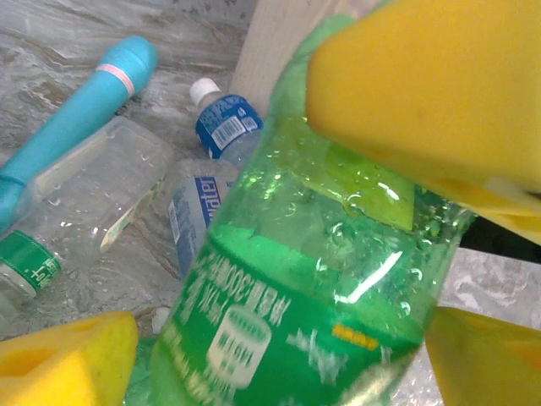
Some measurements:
| the teal wand @ <76, 118> depth | 26.4 cm. |
| point <24, 179> observed depth | 22.4 cm. |
| true distance point <170, 91> to point <380, 145> | 37.2 cm. |
| more remote of point <373, 117> and point <58, 230> | Point <58, 230>. |
| straight-line distance the teal wand @ <76, 118> to point <28, 90> | 7.7 cm. |
